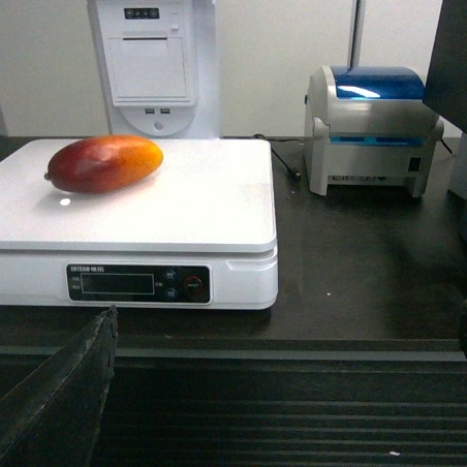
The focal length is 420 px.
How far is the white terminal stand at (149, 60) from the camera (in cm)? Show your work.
True span ≈ 17.6 cm
Edge pixels: (99, 62), (217, 58)
Apparent span = √((217 − 99)² + (62 − 58)²) = 118 px
Depth = focal length × true span / apparent span = 420 × 17.6 / 118 = 62.6 cm
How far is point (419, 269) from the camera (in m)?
0.483
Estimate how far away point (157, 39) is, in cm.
57.7
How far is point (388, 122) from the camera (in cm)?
57.9
